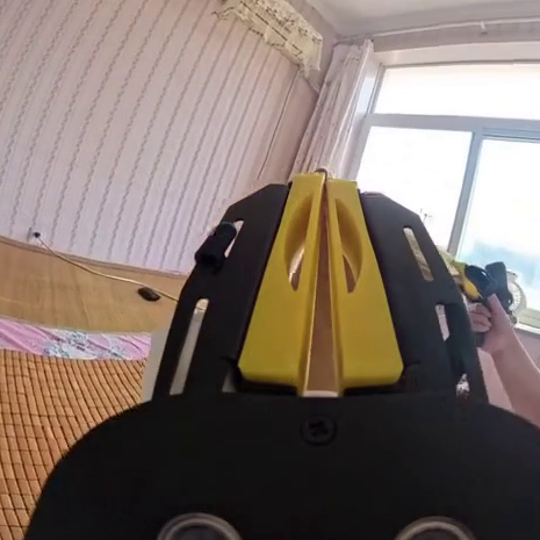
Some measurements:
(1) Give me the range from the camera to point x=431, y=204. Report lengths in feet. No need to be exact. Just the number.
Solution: 8
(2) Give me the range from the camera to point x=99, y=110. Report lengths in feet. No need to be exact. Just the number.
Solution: 6
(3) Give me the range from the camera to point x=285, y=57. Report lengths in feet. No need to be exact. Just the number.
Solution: 8
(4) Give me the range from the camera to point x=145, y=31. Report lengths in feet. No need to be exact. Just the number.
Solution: 5
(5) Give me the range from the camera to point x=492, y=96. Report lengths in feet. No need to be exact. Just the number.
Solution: 7
